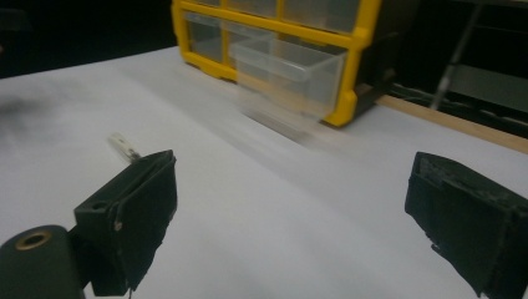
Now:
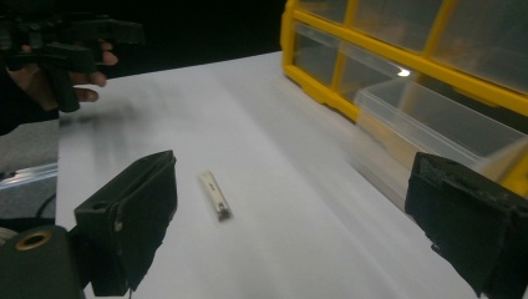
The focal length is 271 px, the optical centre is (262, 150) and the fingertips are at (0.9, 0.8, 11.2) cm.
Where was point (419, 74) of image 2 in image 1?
[277, 33]
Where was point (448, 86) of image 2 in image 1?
[297, 38]
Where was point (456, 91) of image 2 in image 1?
[302, 40]
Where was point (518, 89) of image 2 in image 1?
[336, 30]
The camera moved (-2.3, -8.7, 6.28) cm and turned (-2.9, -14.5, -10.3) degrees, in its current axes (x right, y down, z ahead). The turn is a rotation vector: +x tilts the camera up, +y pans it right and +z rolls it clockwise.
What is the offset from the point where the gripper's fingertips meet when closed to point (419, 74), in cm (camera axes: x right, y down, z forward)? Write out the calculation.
In image 1: (277, 33)
Lens distortion: small
With the camera's turn undone = (277, 33) rotated by (2.9, 14.5, 10.3) degrees = (374, 20)
Parallax in y = 20 - 74 = -54 px
Pixels from centre = 20 - 150 = -130 px
Depth = (focal length * move down - pixels from centre * move ahead) / parallax = (271 * (-8.7) - (-130) * 6.28) / (-54) = (-2357.7 - (-816.4)) / (-54) = -1541.3 / (-54) = 28.5 cm
Right of the camera = (x - centre x) * depth / focal length = (419 - 262) * 28.5 / 271 = 16.5 cm
Down from the camera = (y - centre y) * depth / focal length = (74 - 150) * 28.5 / 271 = -8.0 cm
From the fingertips = (right, down, depth) - fingertips = (16.5, -8.0, 28.5) - (0.9, 0.8, 11.2) = (15.6, -8.8, 17.3) cm
Would the fingertips close on that exact spot? no
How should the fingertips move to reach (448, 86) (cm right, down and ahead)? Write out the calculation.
In image 1: (297, 38)
Lens distortion: small
With the camera's turn undone = (297, 38) rotated by (2.9, 14.5, 10.3) degrees = (396, 27)
Parallax in y = 27 - 86 = -59 px
Pixels from centre = 27 - 150 = -123 px
Depth = (focal length * move down - pixels from centre * move ahead) / parallax = (271 * (-8.7) - (-123) * 6.28) / (-59) = (-2357.7 - (-772.44)) / (-59) = -1585.26 / (-59) = 26.9 cm
Right of the camera ~ 18.7 cm
Down from the camera ~ -6.4 cm
From the fingertips = (right, down, depth) - fingertips = (18.7, -6.4, 26.9) - (0.9, 0.8, 11.2) = (17.8, -7.2, 15.7) cm
Would the fingertips close on that exact spot? no
